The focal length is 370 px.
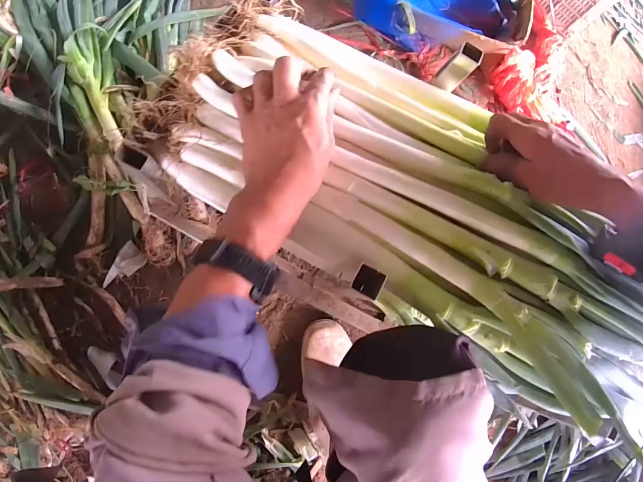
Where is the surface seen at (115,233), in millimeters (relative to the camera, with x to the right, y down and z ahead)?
(-431, -17, 697)

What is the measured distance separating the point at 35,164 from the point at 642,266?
42.90 inches

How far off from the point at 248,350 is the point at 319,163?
0.554 ft

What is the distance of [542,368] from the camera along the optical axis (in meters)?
0.283

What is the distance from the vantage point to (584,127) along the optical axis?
35.92 inches

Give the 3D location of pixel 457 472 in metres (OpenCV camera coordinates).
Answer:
(0.118, 0.199, 0.260)

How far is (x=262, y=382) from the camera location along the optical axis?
10.46 inches

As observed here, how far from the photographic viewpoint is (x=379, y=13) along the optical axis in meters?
0.758

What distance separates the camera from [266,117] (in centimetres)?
32.5

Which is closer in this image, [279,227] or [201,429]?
[201,429]

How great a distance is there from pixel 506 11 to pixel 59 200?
45.28 inches

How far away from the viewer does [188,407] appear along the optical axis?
0.204m

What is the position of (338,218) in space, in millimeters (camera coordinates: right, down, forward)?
(16, -22, 359)

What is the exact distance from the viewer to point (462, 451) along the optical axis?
257mm

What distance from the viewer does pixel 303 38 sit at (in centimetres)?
40.2

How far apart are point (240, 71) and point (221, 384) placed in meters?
0.302

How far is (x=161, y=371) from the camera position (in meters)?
0.207

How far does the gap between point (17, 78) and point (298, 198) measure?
0.991m

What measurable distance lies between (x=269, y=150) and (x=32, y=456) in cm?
85.5
